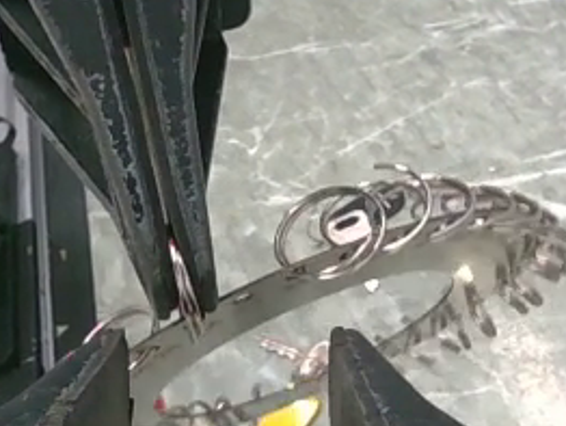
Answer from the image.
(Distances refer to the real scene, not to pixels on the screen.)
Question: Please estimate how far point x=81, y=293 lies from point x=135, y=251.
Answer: 38.1 cm.

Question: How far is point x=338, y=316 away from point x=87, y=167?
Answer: 28.1 cm.

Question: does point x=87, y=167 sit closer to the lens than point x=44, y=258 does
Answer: Yes.

